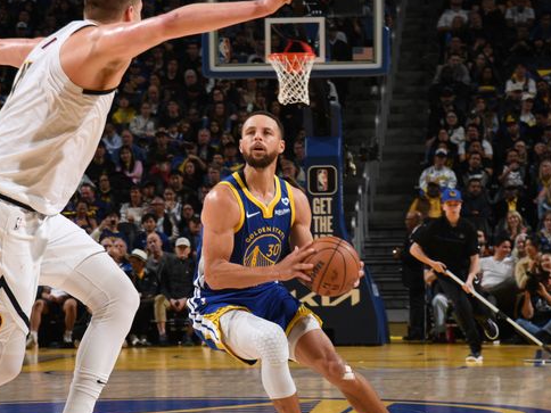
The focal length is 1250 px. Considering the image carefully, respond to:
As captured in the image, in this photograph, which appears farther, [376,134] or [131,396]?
[376,134]

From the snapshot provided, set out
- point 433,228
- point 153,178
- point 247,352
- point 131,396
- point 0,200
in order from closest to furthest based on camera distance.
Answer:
point 0,200 → point 247,352 → point 131,396 → point 433,228 → point 153,178

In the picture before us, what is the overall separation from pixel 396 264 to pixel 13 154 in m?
13.6

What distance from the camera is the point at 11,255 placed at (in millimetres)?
4989

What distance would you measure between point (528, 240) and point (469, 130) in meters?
3.21

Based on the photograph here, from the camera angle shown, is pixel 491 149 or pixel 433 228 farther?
pixel 491 149

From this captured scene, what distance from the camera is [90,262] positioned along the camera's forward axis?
5259mm

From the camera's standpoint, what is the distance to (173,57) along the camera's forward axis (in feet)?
68.1

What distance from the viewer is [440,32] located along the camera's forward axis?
2088 centimetres

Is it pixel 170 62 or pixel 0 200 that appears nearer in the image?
pixel 0 200

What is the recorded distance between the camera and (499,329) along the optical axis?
1561 centimetres

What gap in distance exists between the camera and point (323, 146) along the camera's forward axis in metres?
15.0

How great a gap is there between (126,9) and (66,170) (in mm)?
701

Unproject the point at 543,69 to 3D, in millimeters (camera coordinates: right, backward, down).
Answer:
(4222, -19765, -2151)

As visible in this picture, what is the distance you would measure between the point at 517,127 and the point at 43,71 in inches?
544

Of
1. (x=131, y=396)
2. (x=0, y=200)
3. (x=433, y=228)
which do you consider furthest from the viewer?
(x=433, y=228)

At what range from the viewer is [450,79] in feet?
64.2

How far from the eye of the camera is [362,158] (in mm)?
15447

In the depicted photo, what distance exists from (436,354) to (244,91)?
23.3 ft

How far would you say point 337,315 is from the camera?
589 inches

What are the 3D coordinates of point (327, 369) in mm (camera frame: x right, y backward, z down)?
(244, -5902, 768)

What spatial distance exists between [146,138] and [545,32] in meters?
6.66

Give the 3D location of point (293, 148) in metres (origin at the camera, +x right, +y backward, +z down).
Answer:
(0.26, -18.32, -0.85)
